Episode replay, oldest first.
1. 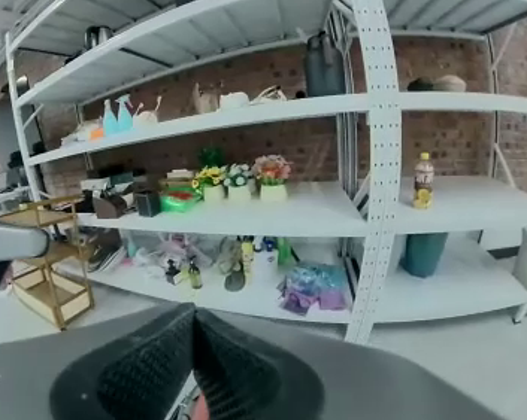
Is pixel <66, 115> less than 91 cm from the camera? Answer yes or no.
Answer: no
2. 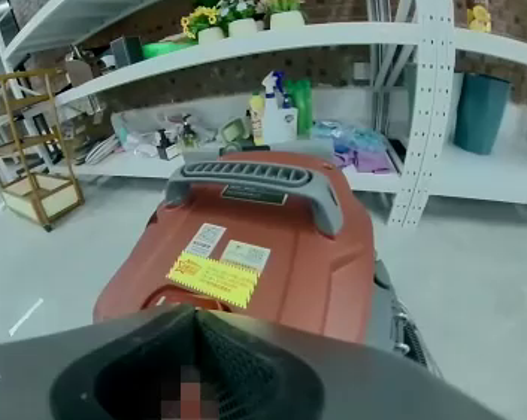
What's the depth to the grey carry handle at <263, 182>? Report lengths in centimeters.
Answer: Estimated at 16.4 cm.
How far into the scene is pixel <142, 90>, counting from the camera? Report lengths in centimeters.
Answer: Roughly 131.6 cm from the viewpoint.
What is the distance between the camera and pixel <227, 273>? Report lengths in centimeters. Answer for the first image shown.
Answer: The depth is 124.0 cm.
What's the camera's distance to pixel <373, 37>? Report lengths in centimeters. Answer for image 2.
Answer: Pixel <373, 37> sits about 48.2 cm away.
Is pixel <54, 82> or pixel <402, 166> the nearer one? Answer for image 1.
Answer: Closer: pixel <54, 82>
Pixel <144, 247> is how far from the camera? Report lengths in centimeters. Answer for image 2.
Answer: About 17.6 cm from the camera.
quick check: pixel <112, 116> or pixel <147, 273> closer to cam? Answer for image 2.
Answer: Should be pixel <147, 273>.
